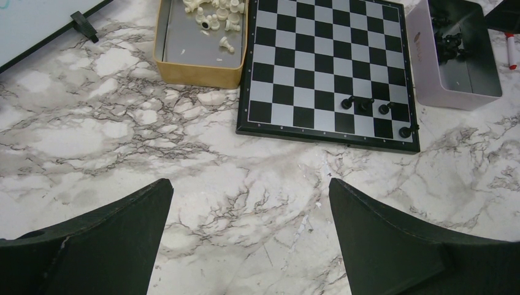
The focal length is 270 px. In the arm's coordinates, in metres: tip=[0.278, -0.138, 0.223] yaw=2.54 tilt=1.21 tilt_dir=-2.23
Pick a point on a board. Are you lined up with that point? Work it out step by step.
Board: pixel (329, 55)
Going straight down, the gripper lands at: (228, 216)
Gap right in the picture ~ 0.148 m
Gap up in the picture ~ 0.247 m
Picture right, in the arm's axes = (cos(yaw), sin(yaw)) = (cos(2.54), sin(2.54)) = (-0.824, 0.566)
Picture up, in the arm's axes = (-sin(yaw), cos(yaw)) = (-0.566, -0.824)
Move = gap right * picture right + gap up * picture up = 0.148 * (-0.824, 0.566) + 0.247 * (-0.566, -0.824) = (-0.262, -0.120) m
Goal = tip + move = (0.278, -0.138) + (-0.262, -0.120) = (0.016, -0.258) m
Distance to move = sqrt((-0.262)**2 + (-0.120)**2) = 0.288 m
Lined up (within 0.02 m)? 0.288 >= 0.02, so no
